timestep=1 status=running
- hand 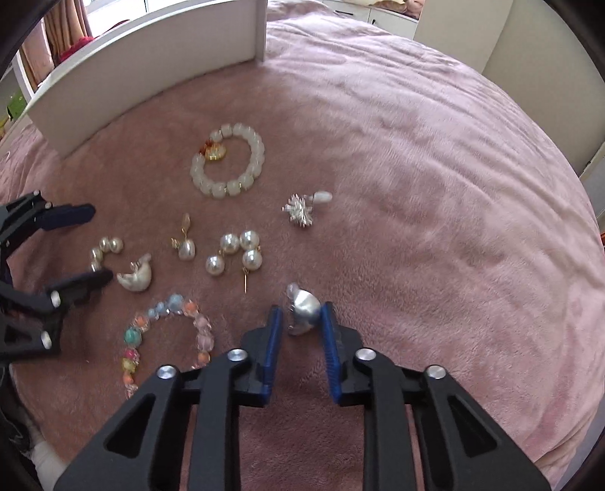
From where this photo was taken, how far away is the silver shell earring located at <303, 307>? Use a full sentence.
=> From the lens, the silver shell earring located at <303, 307> is about 11.3 centimeters away.
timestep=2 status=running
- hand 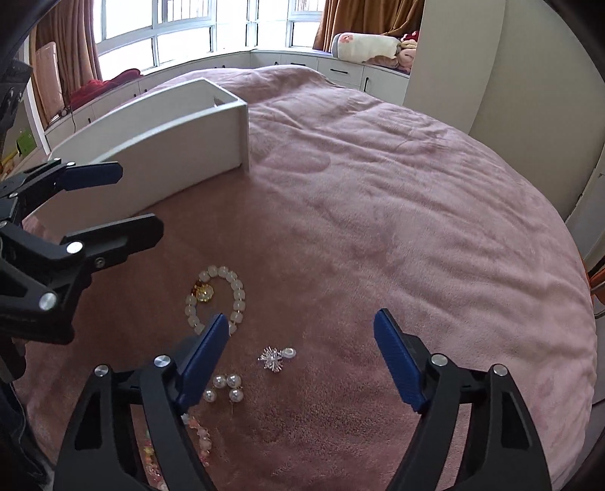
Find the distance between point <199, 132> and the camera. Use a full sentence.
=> The photo places point <199, 132> at a depth of 21.3 centimeters.
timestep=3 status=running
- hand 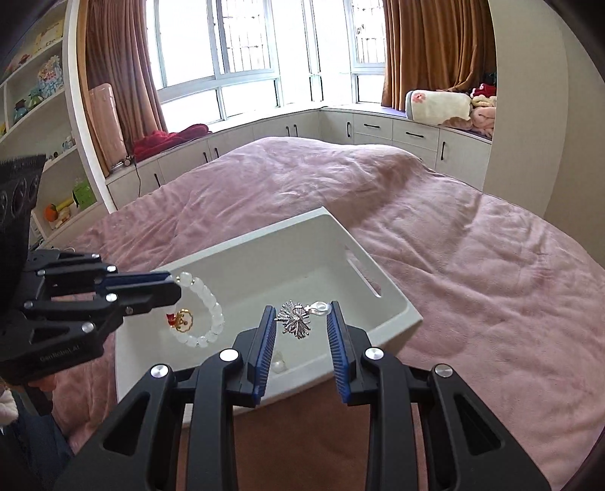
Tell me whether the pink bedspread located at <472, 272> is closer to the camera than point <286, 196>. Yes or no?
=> yes
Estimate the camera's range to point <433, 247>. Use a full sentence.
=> In camera coordinates, point <433, 247> has a depth of 37.0 centimeters.
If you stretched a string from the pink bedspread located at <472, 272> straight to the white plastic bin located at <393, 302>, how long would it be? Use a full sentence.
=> The distance from the pink bedspread located at <472, 272> to the white plastic bin located at <393, 302> is 23.5 centimeters.
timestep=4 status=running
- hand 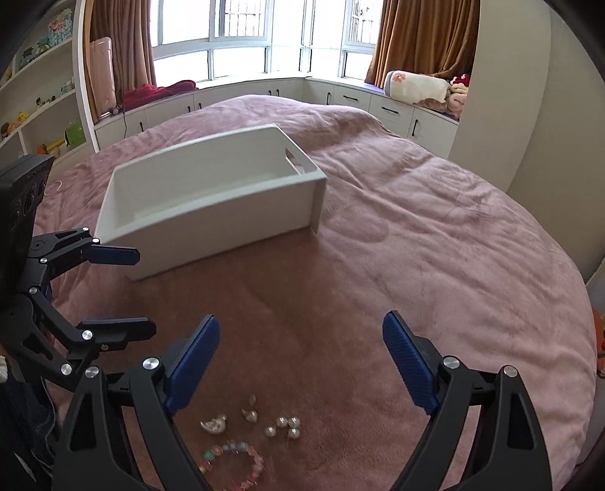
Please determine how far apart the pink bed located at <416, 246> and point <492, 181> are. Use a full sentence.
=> The distance from the pink bed located at <416, 246> to point <492, 181> is 100.6 centimeters.
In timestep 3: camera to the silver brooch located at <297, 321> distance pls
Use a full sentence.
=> The estimated depth of the silver brooch located at <297, 321> from the camera is 11.5 centimeters.
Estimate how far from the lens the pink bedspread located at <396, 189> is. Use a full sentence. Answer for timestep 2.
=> The pink bedspread located at <396, 189> sits 29.8 centimeters from the camera.
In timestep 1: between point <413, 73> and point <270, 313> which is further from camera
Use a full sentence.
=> For point <413, 73> versus point <270, 313>, the deeper object is point <413, 73>.
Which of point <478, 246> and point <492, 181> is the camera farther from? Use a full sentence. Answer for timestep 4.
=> Between point <478, 246> and point <492, 181>, the object deeper in the scene is point <492, 181>.
